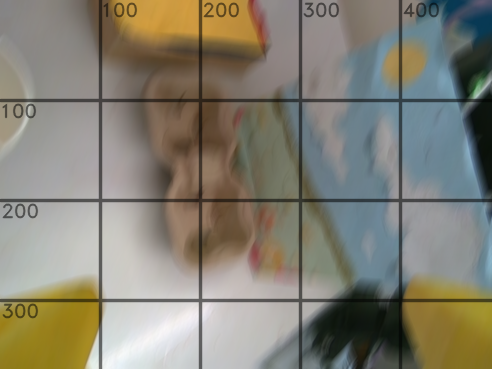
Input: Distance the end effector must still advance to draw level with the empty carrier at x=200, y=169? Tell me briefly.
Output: The empty carrier at x=200, y=169 is 22.5 cm ahead.
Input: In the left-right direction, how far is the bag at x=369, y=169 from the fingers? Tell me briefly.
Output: I'd say 10.0 cm to the right.
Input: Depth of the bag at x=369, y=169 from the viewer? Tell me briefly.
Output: Approximately 25.2 cm.
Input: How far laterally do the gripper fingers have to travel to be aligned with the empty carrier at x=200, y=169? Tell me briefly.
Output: 5.2 cm to the left, approximately.
